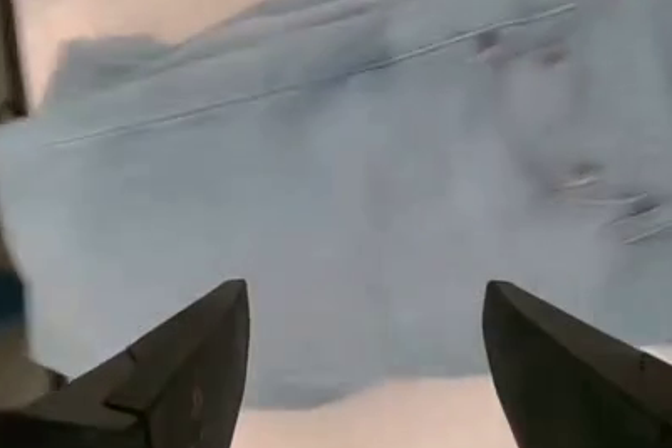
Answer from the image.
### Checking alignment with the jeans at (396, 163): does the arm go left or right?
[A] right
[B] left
[A]

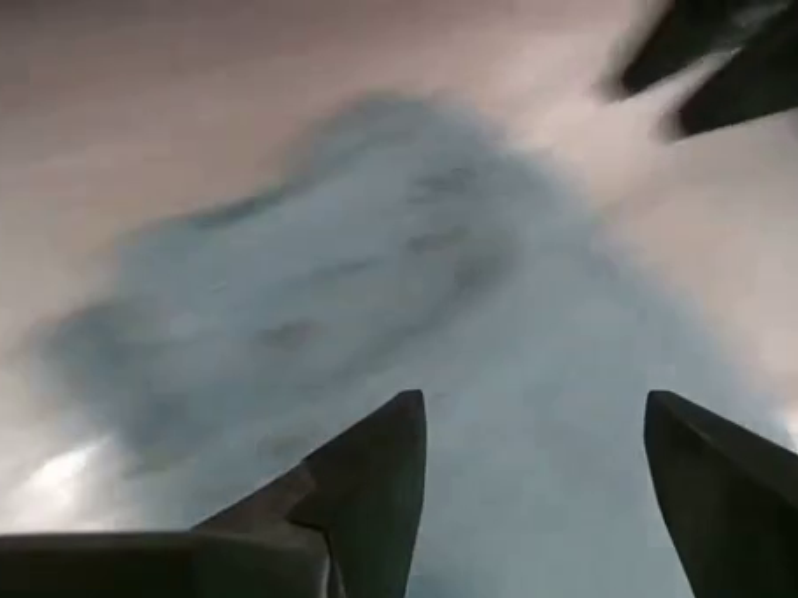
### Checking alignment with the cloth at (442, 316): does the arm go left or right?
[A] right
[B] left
[B]

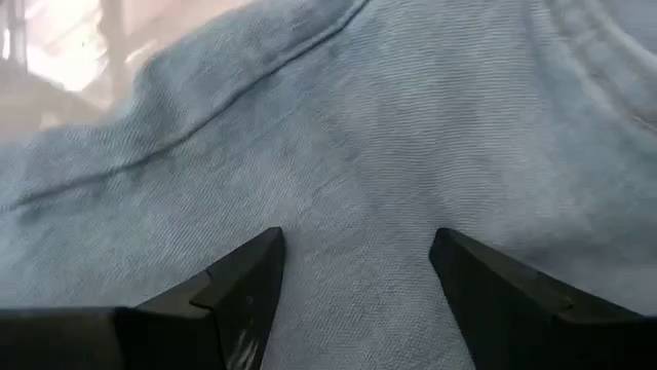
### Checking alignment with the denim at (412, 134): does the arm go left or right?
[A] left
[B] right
[B]

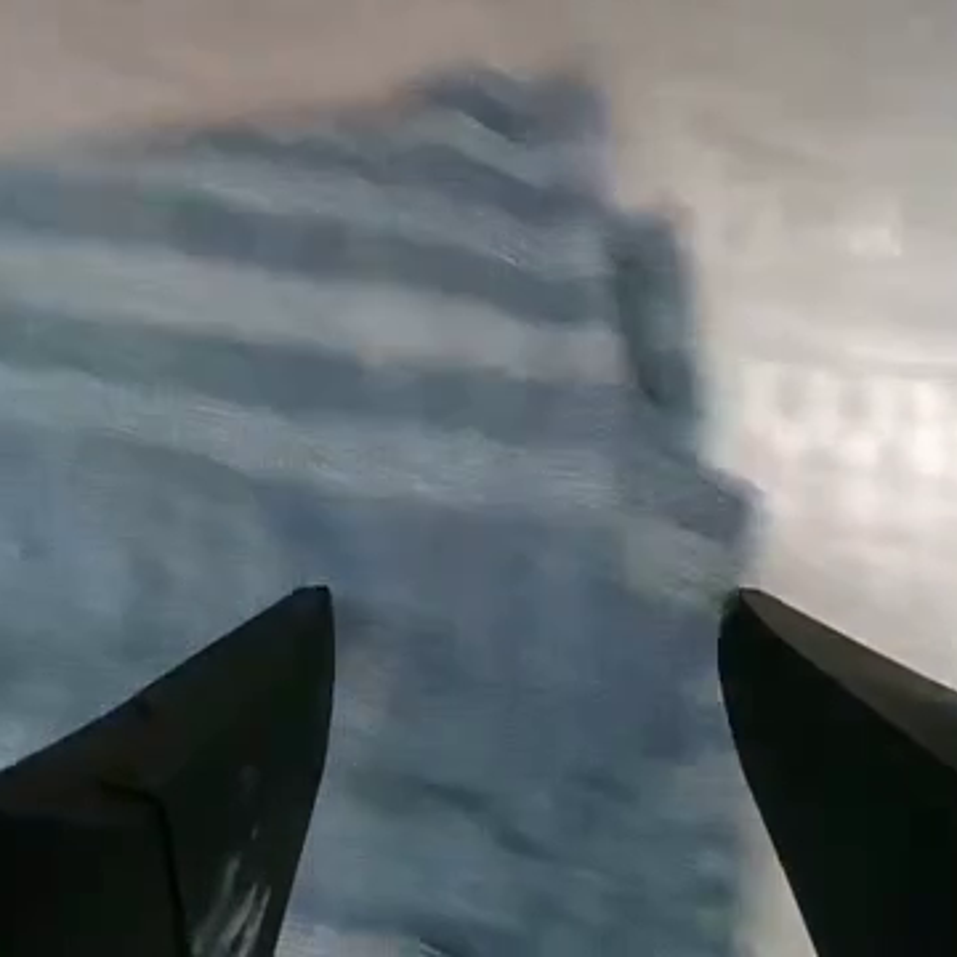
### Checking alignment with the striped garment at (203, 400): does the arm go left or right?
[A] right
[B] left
[B]

